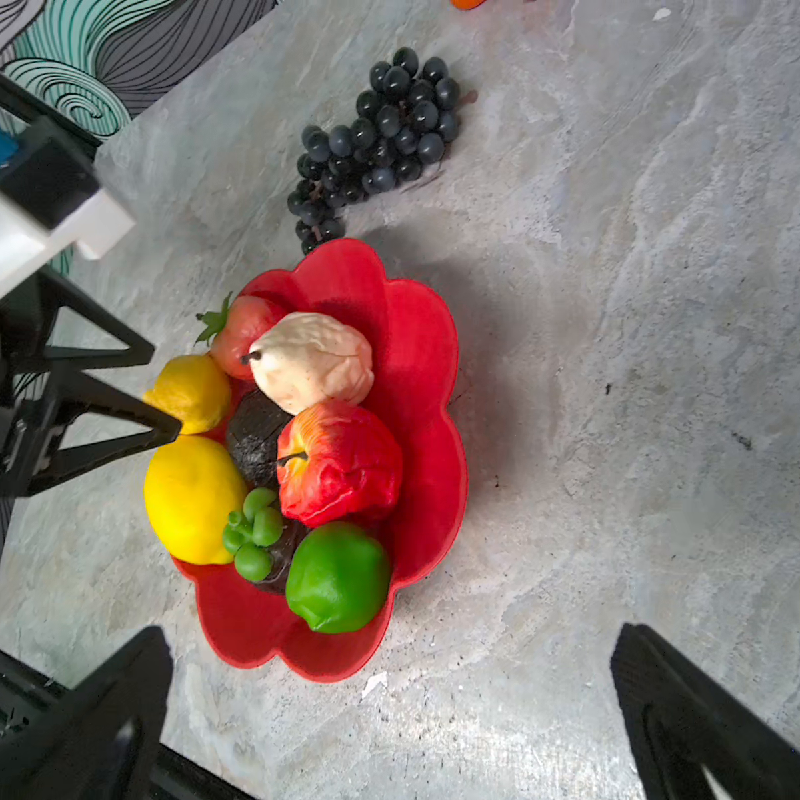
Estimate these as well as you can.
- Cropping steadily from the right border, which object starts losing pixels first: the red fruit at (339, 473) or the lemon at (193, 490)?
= the red fruit
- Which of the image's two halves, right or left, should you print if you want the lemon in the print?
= left
